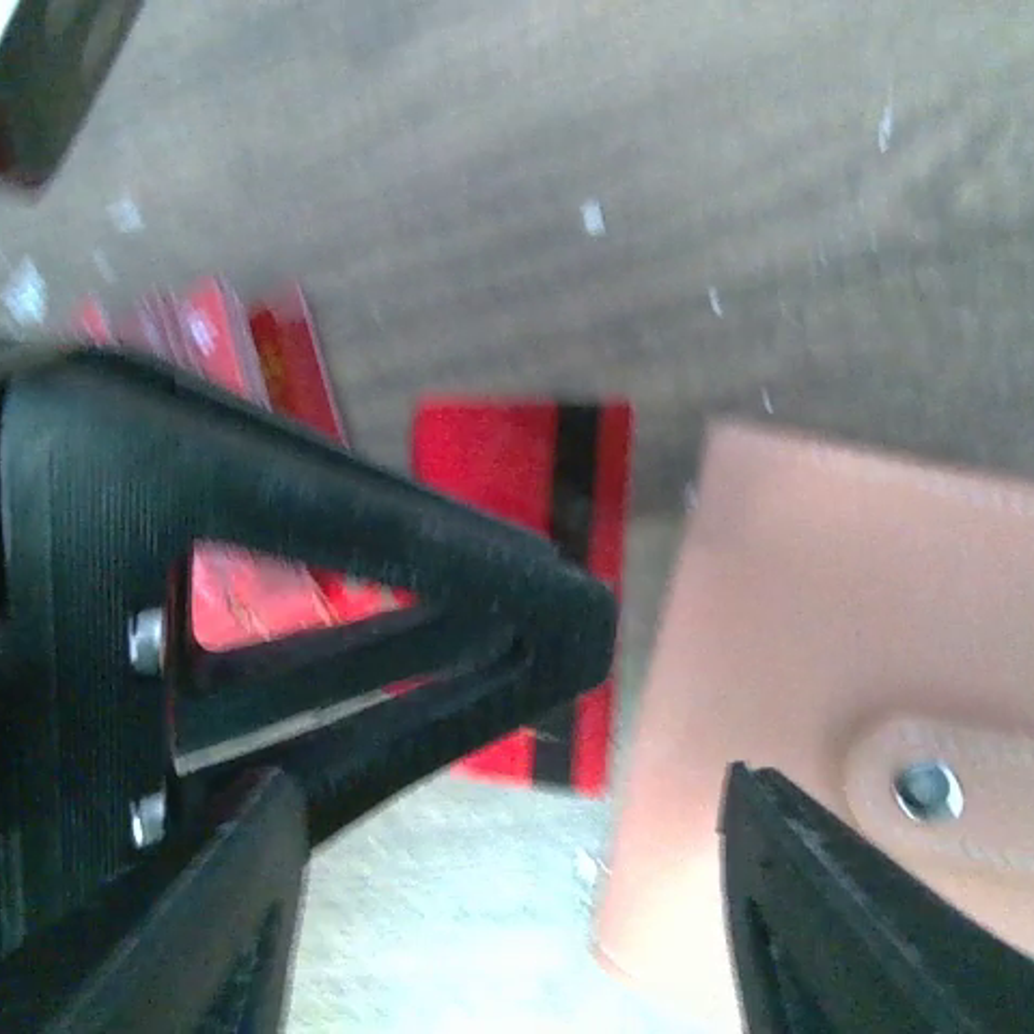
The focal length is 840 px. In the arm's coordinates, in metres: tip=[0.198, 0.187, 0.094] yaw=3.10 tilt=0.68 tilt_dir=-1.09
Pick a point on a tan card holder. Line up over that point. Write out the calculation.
Tan card holder: at (877, 619)
Where the gripper would land: (652, 743)
Error right in the picture ≈ 0.041 m
Error up in the picture ≈ 0.024 m
Picture right, in the arm's axes = (cos(yaw), sin(yaw)) = (cos(3.10), sin(3.10)) = (-0.999, 0.042)
Picture up, in the arm's axes = (-sin(yaw), cos(yaw)) = (-0.042, -0.999)
Move = error right × picture right + error up × picture up = 0.041 × (-0.999, 0.042) + 0.024 × (-0.042, -0.999) = (-0.042, -0.022) m
New position = tip + move = (0.198, 0.187) + (-0.042, -0.022) = (0.156, 0.165) m
Length of the move = √((-0.042)² + (-0.022)²) = 0.047 m
Lined up already (within 0.02 m)? 0.047 ≥ 0.02, so no
